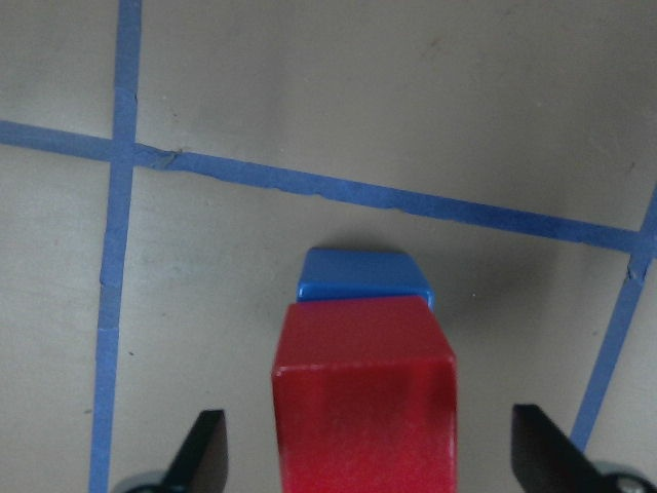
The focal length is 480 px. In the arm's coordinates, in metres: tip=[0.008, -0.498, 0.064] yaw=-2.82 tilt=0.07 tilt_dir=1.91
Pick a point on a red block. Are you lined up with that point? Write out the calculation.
Red block: at (363, 374)
Going straight down, the gripper lands at: (366, 419)
Error right in the picture ≈ -0.002 m
Error up in the picture ≈ 0.029 m
Picture right, in the arm's axes = (cos(yaw), sin(yaw)) = (cos(-2.82), sin(-2.82)) = (-0.949, -0.316)
Picture up, in the arm's axes = (-sin(yaw), cos(yaw)) = (0.316, -0.949)
Move = error right * picture right + error up * picture up = -0.002 * (-0.949, -0.316) + 0.029 * (0.316, -0.949) = (0.011, -0.027) m
Target = tip + move = (0.008, -0.498) + (0.011, -0.027) = (0.019, -0.525) m
Distance to move = sqrt(0.011^2 + (-0.027)^2) = 0.029 m
Lined up (within 0.02 m)? 0.029 >= 0.02, so no
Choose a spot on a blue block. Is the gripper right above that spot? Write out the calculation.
Blue block: at (336, 274)
Going straight down, the gripper lands at: (366, 419)
Error right in the picture ≈ -0.009 m
Error up in the picture ≈ 0.044 m
Picture right, in the arm's axes = (cos(yaw), sin(yaw)) = (cos(-2.82), sin(-2.82)) = (-0.949, -0.316)
Picture up, in the arm's axes = (-sin(yaw), cos(yaw)) = (0.316, -0.949)
Move = error right * picture right + error up * picture up = -0.009 * (-0.949, -0.316) + 0.044 * (0.316, -0.949) = (0.022, -0.039) m
Target = tip + move = (0.008, -0.498) + (0.022, -0.039) = (0.030, -0.537) m
Distance to move = sqrt(0.022^2 + (-0.039)^2) = 0.045 m
Lined up (within 0.02 m)? 0.045 >= 0.02, so no
